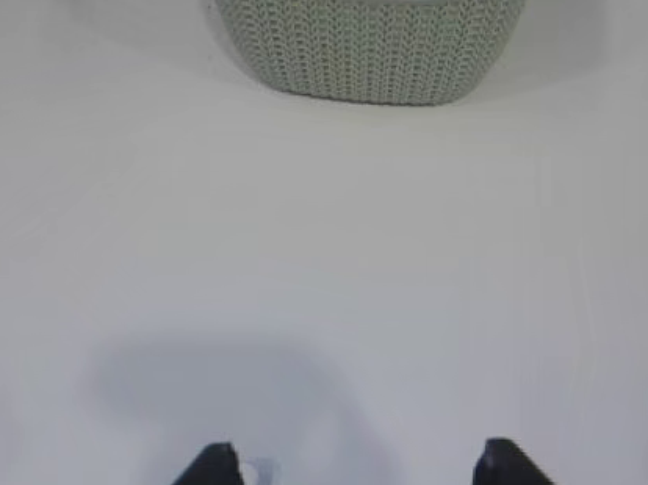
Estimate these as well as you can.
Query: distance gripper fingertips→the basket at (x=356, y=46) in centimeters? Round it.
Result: 26 cm
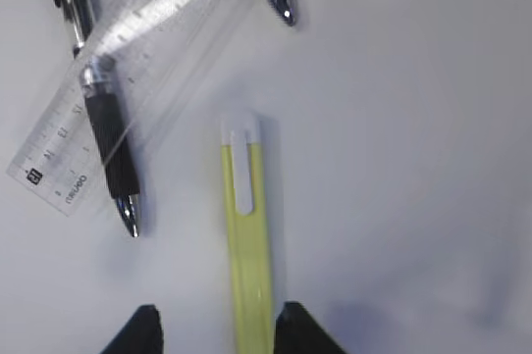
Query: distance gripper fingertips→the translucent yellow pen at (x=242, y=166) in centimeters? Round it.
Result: 7 cm
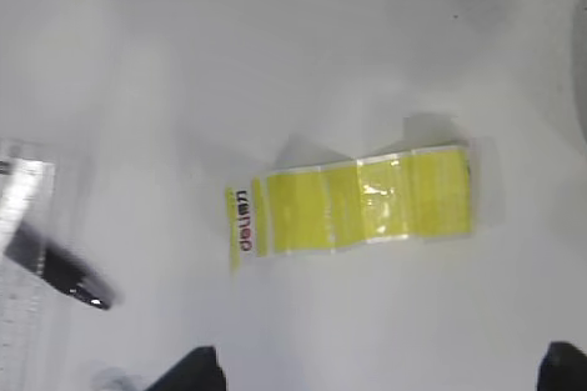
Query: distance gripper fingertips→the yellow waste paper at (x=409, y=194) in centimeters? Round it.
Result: 15 cm
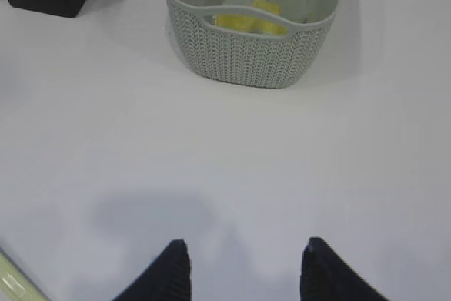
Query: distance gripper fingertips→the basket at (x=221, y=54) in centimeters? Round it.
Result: 26 cm
